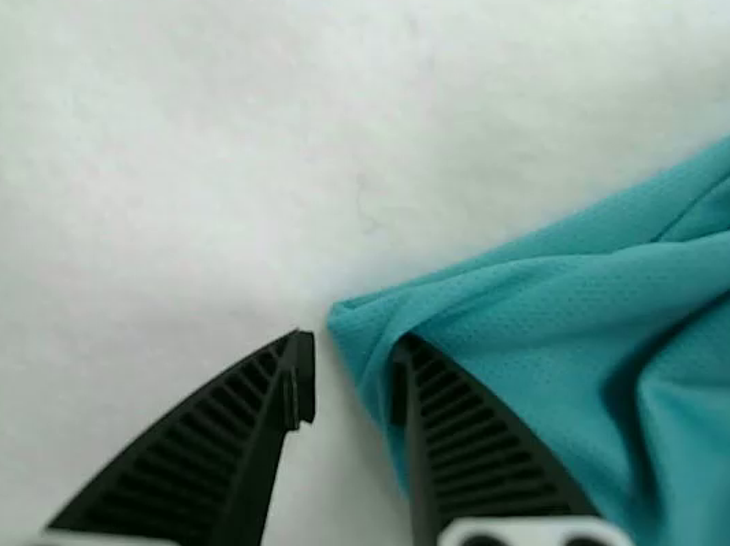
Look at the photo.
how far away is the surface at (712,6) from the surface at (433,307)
roughly 8.6 cm
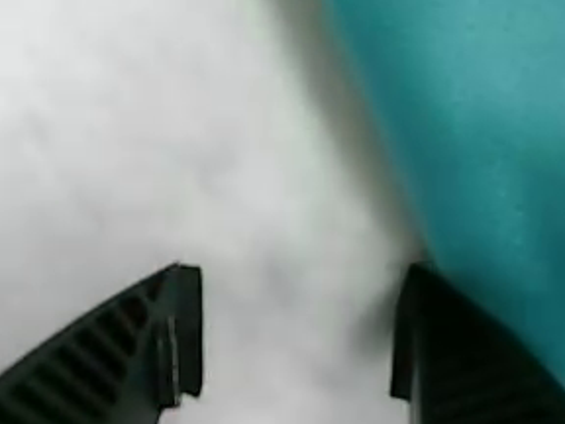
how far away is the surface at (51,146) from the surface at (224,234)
roughly 2.7 cm
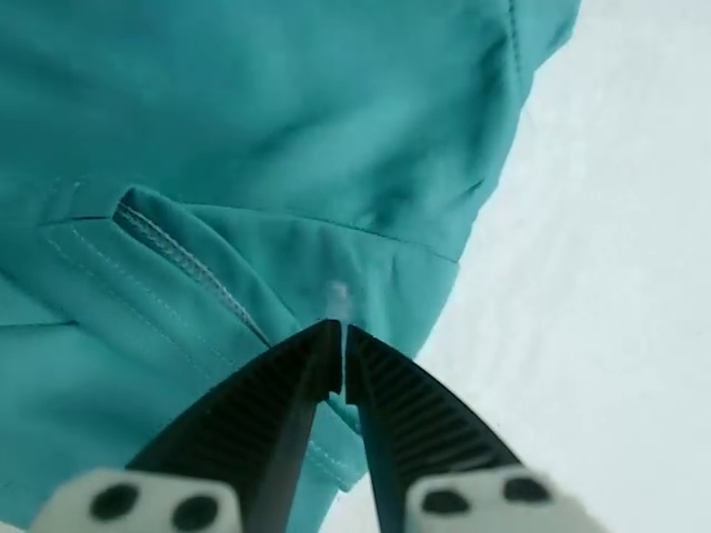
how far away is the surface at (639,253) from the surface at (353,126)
roughly 10.8 cm
